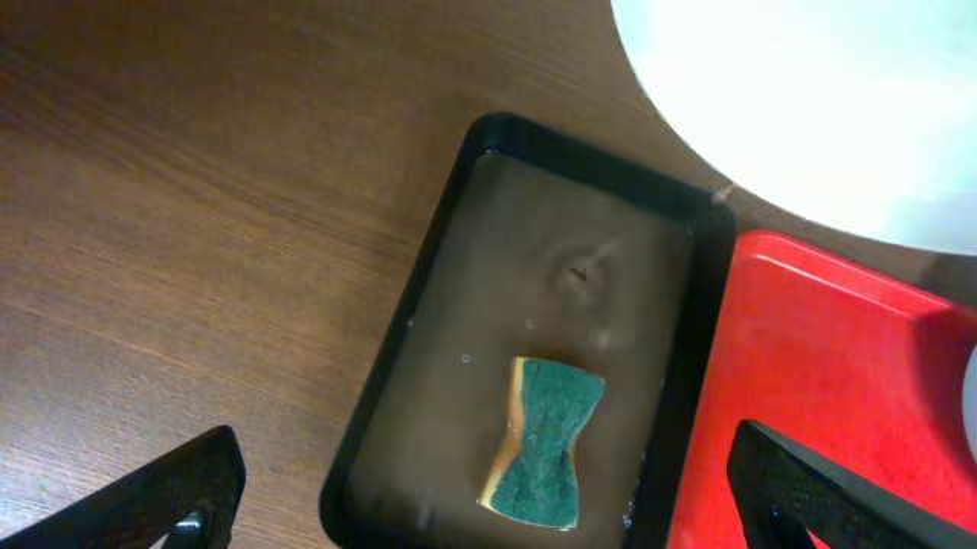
distance from fingertips to the tray near 504,134?
Around 11.0 inches to the tray near 504,134.
from the fingertips, is the green-topped sponge near 530,493 under 4.1 inches away
Reply YES or NO.
NO
